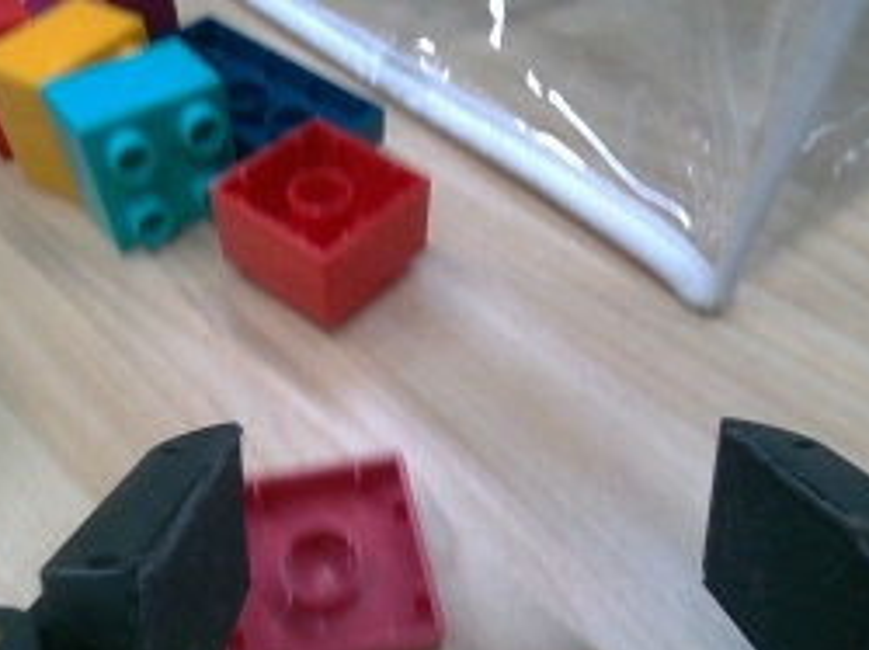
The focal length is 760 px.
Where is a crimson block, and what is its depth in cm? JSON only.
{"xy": [321, 199], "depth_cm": 15.5}
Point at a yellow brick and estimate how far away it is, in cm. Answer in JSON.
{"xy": [36, 50], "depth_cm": 15.8}
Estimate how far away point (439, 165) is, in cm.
19.1
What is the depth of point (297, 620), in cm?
11.5
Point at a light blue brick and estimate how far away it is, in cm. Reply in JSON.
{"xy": [137, 109], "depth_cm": 14.8}
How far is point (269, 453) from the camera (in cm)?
14.0
